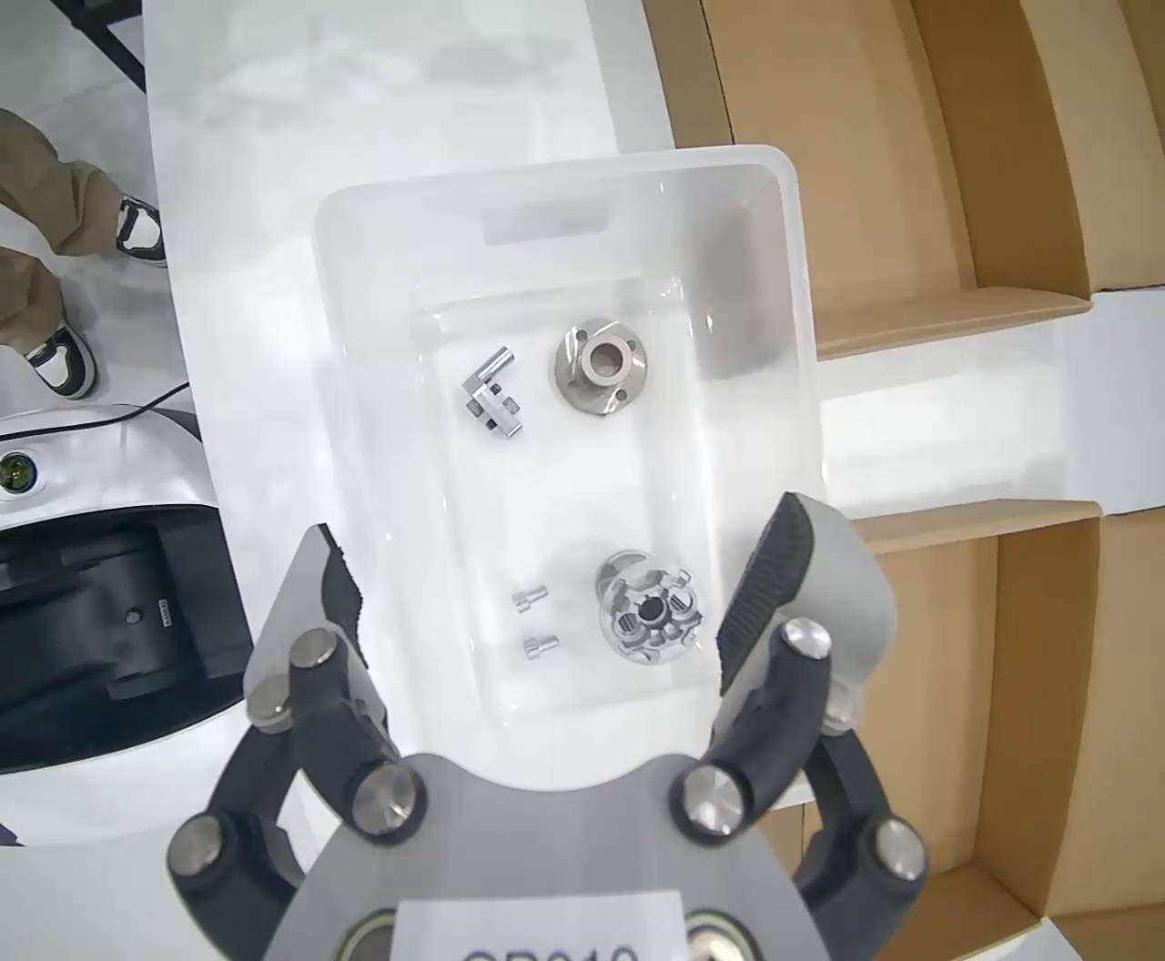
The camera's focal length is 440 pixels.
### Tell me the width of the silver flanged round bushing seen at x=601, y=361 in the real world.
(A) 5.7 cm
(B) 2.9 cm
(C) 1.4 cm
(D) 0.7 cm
(A) 5.7 cm

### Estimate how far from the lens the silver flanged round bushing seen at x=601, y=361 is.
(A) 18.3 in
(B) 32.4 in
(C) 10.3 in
(C) 10.3 in

